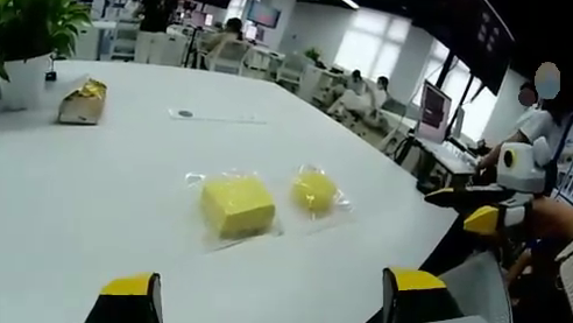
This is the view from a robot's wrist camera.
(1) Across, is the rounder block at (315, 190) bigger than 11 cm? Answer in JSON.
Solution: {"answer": false}
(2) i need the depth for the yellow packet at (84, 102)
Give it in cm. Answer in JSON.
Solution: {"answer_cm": 39.1}
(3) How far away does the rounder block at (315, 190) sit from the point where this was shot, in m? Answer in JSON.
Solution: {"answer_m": 0.424}
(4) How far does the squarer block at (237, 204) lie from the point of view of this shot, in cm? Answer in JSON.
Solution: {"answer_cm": 32.0}
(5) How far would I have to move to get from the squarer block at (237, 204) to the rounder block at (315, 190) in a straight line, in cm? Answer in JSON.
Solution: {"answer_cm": 15.9}
